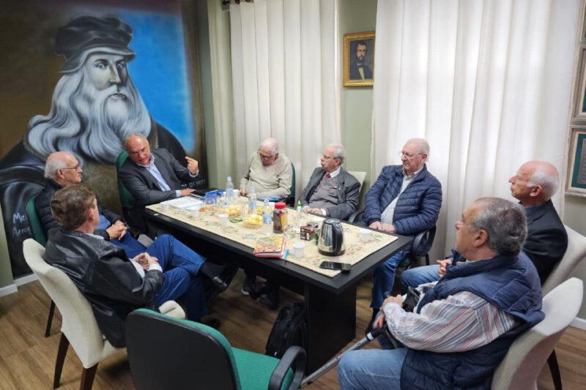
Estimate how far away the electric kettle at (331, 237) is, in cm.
201.4
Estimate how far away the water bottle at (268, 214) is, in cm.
256.4
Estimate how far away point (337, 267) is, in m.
1.89
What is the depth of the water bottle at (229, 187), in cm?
300.0
